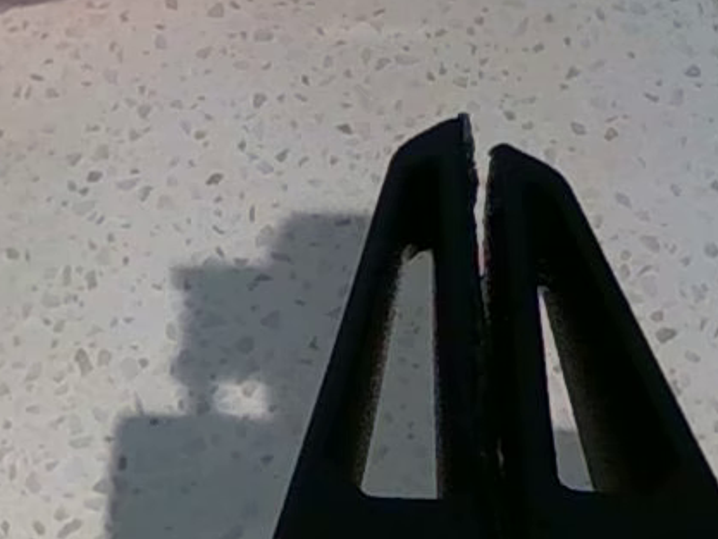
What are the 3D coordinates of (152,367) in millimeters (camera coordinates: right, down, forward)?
(-47, 22, 262)

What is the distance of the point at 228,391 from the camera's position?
25.9 cm

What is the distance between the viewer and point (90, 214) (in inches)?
10.84

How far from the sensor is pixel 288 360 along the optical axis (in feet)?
0.854

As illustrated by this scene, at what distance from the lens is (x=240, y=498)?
0.825ft

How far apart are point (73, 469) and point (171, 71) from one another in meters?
0.101

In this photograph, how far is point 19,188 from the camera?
279 millimetres

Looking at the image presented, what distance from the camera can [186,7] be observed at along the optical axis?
292 mm

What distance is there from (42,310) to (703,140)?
16.4cm

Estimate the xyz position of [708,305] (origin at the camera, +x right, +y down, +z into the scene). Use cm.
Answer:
(8.1, 0.8, 26.1)

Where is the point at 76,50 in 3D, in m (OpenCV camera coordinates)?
(-0.072, -0.057, 0.290)

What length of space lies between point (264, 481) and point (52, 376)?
0.182 feet

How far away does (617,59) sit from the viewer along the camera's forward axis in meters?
0.280

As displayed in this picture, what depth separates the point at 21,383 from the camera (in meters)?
0.263

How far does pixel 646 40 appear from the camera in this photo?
28.2cm
